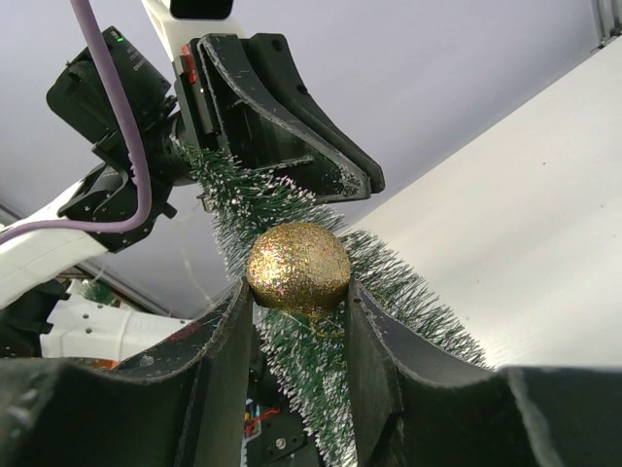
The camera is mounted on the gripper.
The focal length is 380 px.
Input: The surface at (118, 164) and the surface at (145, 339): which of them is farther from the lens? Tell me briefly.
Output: The surface at (145, 339), it's more distant.
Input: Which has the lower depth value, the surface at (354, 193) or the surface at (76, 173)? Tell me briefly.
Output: The surface at (354, 193) is nearer the lens.
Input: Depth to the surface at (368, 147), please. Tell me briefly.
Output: Somewhere near 72.0 centimetres.
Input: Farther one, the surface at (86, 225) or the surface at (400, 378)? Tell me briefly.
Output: the surface at (86, 225)
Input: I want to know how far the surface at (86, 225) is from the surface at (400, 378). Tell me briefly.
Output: Roughly 29.7 centimetres.
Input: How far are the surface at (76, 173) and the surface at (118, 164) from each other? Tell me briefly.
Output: Close to 44.1 centimetres.
